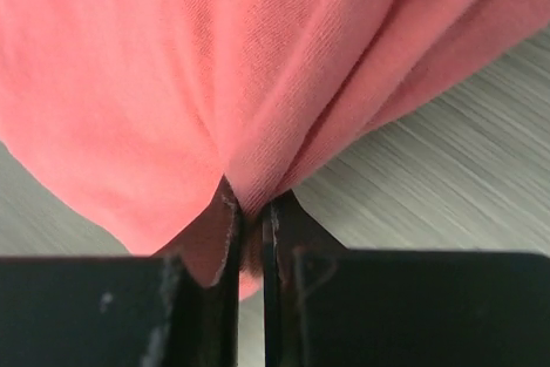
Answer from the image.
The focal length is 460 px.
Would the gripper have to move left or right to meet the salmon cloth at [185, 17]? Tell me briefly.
Hmm, left.
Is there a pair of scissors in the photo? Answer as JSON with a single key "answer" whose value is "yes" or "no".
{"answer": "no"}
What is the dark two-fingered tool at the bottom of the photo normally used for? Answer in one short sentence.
It is used for grasping and holding things.
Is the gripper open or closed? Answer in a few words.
Closed, or nearly so
